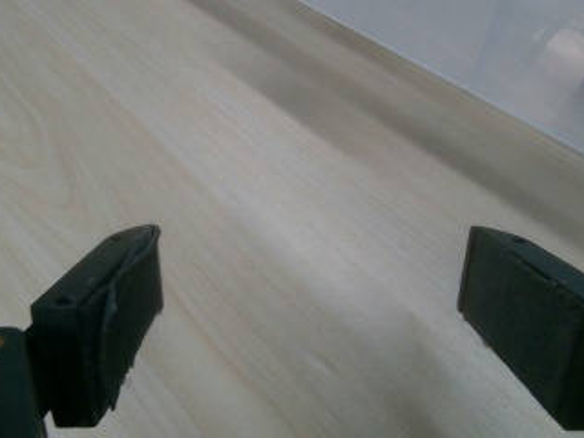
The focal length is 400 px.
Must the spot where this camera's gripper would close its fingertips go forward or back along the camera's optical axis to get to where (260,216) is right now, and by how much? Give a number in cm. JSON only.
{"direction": "forward", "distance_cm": 3.8}

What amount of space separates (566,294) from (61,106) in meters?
0.208

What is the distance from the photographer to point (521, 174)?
0.150 meters

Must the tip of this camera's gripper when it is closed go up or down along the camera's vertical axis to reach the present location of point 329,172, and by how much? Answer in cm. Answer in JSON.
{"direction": "up", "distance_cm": 2.5}

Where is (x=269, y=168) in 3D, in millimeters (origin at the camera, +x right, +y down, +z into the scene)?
(-9, -20, 160)

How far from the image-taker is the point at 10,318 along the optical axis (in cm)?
14.0

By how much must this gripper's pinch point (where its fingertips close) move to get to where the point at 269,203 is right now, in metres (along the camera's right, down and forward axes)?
(-0.012, -0.012, 0.040)

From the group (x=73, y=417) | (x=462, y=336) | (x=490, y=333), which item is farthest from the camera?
(x=462, y=336)

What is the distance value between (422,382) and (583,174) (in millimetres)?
97

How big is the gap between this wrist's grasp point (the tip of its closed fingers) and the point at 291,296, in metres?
0.031

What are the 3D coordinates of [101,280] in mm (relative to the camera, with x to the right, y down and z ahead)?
(-33, 11, 67)

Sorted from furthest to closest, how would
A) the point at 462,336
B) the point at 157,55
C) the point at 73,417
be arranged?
the point at 157,55, the point at 462,336, the point at 73,417

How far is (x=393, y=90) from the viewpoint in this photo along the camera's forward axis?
17.3 centimetres

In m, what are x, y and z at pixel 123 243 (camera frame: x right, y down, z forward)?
(-0.035, 0.005, 0.081)

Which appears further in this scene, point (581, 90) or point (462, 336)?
point (581, 90)

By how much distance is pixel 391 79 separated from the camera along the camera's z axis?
0.176 m

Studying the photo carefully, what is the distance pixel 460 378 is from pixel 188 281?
0.307 ft

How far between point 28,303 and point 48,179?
0.181 feet

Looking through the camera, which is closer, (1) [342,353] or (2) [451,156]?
(1) [342,353]

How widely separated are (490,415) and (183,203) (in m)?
0.124

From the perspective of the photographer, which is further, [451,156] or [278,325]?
[451,156]

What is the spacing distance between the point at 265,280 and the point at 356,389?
46mm

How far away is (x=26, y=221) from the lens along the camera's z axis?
0.158 meters

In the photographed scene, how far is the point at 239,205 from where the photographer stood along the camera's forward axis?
15.3 centimetres

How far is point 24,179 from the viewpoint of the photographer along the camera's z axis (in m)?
0.167

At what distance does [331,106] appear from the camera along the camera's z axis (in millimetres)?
172

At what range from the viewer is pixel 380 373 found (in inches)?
4.86
